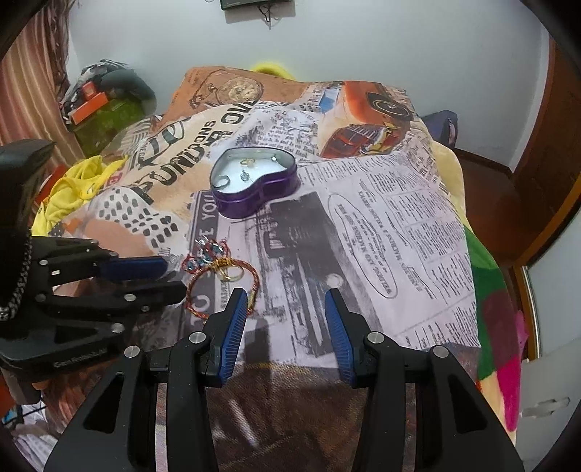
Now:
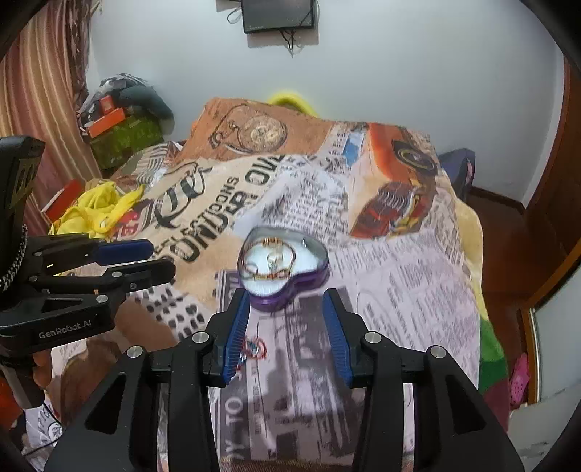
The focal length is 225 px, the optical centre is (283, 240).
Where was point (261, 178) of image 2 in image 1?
[236, 118]
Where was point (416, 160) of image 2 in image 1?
[391, 108]
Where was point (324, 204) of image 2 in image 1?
[294, 132]
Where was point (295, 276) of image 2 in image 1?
[264, 177]
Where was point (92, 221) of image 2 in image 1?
[80, 190]
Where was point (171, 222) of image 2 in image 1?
[153, 161]
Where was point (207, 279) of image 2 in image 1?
[183, 197]
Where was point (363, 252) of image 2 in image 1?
[333, 166]
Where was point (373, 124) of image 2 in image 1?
[348, 82]
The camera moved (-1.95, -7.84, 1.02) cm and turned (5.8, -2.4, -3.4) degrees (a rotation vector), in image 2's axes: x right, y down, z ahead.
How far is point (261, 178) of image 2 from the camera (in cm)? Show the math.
Match in image 1: (236, 118)
Lens distortion: too large to triangulate
Depth ≈ 35.3 cm
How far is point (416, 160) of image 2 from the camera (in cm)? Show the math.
Match in image 1: (391, 108)
Lens distortion: too large to triangulate
Depth ≈ 50.0 cm
